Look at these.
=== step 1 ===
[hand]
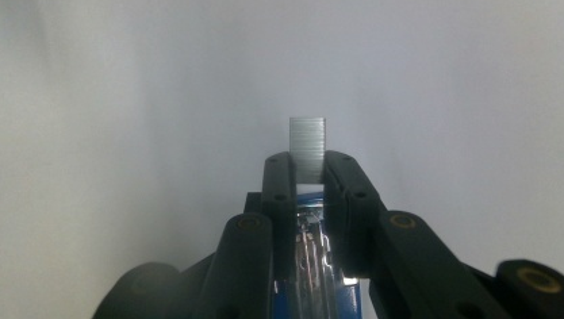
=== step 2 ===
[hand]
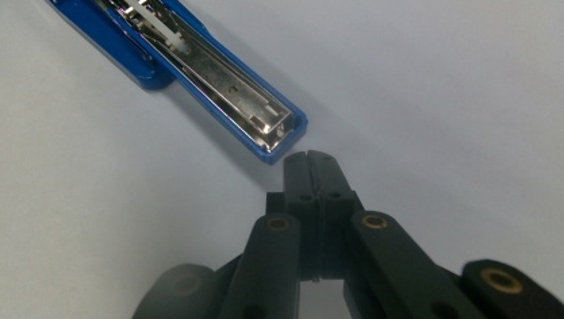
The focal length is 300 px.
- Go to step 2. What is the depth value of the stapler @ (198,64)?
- ~12.6 centimeters.
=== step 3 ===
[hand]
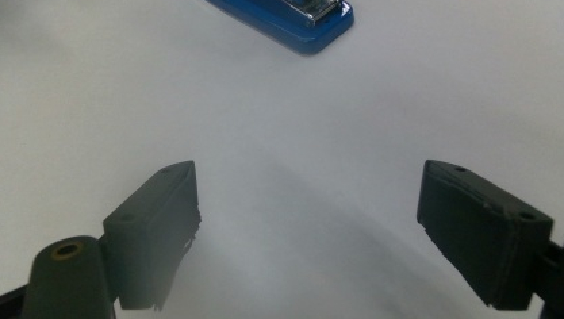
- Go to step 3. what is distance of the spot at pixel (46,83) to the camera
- ~20.1 centimeters.
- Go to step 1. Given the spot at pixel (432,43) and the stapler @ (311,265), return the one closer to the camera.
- The stapler @ (311,265).
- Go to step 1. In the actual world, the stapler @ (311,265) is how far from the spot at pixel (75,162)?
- ~15.2 centimeters.
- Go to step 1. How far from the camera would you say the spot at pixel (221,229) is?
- ~17.5 centimeters.
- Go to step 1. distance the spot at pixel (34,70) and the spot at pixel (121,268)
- ~13.1 centimeters.
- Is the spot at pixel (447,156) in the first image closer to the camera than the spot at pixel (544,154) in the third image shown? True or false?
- False.
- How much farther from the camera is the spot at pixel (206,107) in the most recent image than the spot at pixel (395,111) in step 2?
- 2.3 centimeters.
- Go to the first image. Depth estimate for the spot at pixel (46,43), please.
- ~17.8 centimeters.
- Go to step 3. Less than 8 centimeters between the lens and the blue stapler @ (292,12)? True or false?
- False.
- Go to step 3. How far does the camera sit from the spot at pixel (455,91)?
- ~16.2 centimeters.
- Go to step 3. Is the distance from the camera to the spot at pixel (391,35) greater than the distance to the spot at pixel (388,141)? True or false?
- True.
